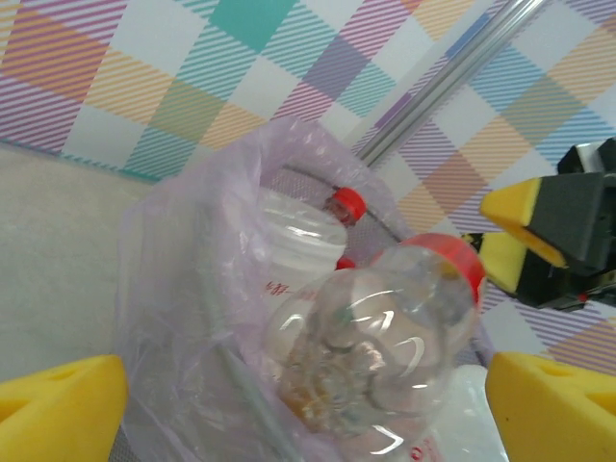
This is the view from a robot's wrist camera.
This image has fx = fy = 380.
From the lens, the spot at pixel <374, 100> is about 0.70 meters away.
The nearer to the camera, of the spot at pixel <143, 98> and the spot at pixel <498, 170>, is the spot at pixel <143, 98>.
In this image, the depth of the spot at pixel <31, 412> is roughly 0.06 meters.
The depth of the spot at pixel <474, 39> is 0.66 meters.
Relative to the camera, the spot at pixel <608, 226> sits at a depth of 0.22 meters.
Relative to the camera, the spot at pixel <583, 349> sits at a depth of 0.53 meters.
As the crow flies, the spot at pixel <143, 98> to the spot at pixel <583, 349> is 0.71 meters.
